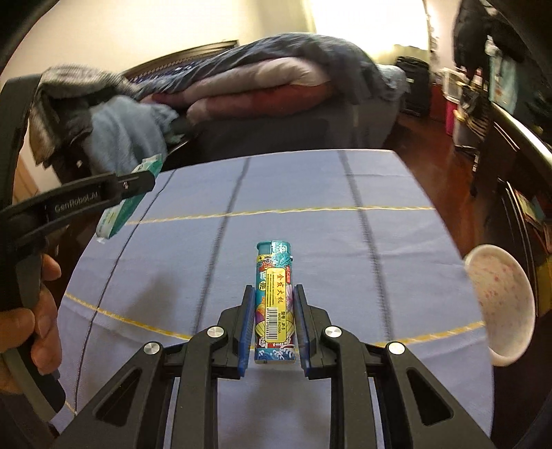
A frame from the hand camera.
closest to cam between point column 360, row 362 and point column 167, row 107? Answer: Going with point column 360, row 362.
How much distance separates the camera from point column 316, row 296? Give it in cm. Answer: About 17.3 cm from the camera.
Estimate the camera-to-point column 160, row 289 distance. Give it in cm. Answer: The depth is 20.3 cm.
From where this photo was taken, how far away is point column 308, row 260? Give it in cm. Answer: Maybe 19.9 cm.
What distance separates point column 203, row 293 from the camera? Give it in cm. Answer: It's roughly 19.3 cm from the lens.
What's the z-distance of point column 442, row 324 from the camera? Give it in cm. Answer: About 12.6 cm from the camera.
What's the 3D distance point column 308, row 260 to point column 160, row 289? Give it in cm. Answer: Best guess: 16.0 cm.
